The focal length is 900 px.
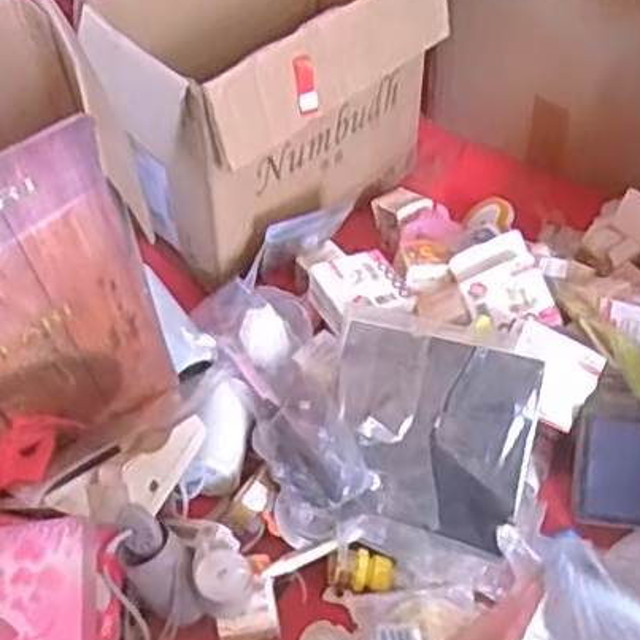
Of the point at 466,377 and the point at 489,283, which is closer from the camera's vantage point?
the point at 466,377

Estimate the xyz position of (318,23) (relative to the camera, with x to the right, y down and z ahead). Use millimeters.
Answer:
(-2, -308, 935)

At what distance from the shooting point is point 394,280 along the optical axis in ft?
3.176

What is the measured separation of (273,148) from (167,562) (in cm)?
45.5

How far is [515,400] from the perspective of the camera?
82.9cm

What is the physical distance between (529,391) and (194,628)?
373 millimetres

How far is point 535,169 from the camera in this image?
4.217ft

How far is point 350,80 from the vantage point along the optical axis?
1003mm

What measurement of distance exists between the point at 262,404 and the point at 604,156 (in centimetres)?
56.8

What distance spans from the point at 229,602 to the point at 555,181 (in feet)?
2.513

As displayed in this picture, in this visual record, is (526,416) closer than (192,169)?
Yes

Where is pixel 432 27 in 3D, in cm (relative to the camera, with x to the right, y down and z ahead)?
(13.2, -34.3, 106.3)

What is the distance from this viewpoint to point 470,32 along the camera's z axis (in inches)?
45.64

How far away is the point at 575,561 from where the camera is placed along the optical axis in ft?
0.819

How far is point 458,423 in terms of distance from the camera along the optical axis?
84.3cm

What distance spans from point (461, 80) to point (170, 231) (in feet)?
1.521

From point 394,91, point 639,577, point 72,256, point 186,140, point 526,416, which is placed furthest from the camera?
point 394,91

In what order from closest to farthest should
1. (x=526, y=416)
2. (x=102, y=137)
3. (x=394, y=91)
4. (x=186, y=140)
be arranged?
(x=102, y=137), (x=526, y=416), (x=186, y=140), (x=394, y=91)

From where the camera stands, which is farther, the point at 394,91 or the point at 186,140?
the point at 394,91

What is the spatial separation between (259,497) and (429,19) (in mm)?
578

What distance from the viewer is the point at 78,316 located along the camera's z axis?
720 millimetres

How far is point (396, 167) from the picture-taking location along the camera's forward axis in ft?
4.046

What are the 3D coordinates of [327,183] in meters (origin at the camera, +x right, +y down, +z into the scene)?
(0.010, -0.169, 1.115)
